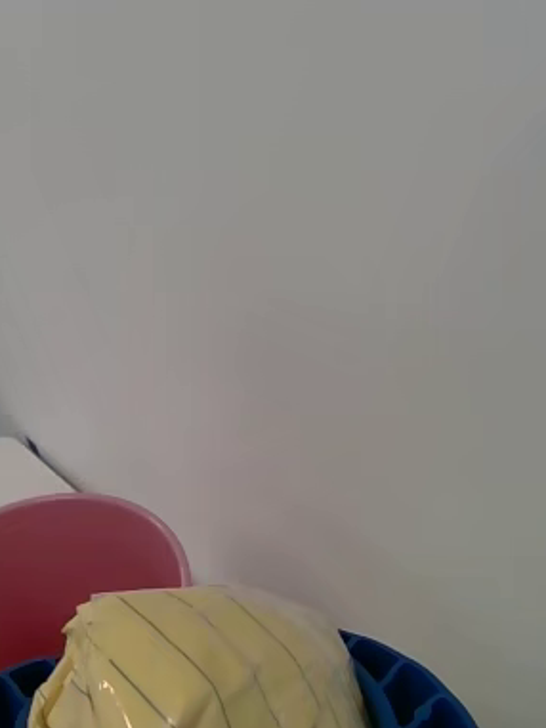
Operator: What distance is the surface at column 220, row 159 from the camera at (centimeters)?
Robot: Roughly 37.4 cm.
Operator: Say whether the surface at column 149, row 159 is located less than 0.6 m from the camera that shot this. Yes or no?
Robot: Yes.
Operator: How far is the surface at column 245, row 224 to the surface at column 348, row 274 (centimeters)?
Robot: Roughly 6.9 cm.
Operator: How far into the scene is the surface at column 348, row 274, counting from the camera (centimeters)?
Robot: Roughly 34.3 cm.
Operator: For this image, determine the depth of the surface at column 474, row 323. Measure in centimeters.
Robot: Roughly 30.2 cm.
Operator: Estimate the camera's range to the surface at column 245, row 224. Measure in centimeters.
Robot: Roughly 38.2 cm.
